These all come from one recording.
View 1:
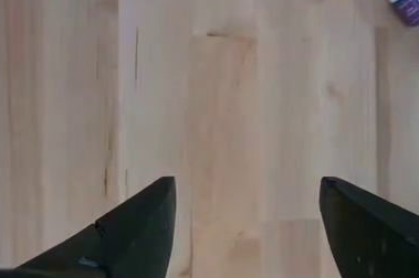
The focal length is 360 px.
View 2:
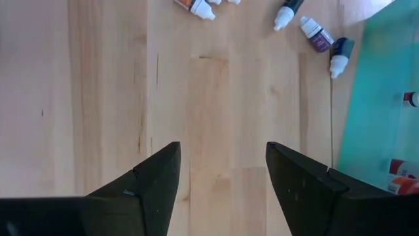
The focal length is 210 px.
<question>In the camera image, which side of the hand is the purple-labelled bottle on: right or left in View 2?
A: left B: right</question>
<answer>B: right</answer>
